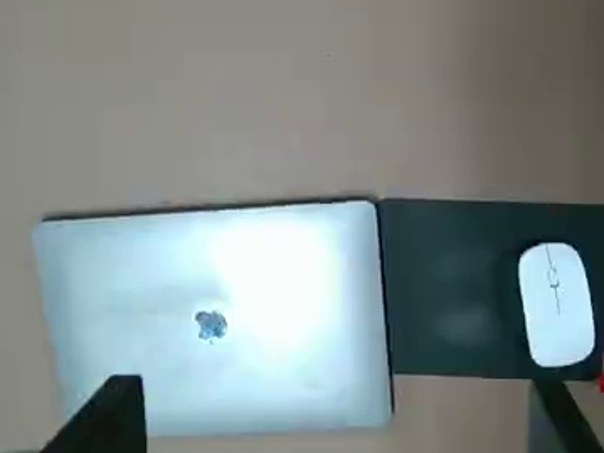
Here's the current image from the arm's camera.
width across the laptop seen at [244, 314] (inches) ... 8
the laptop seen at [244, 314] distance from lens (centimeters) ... 58
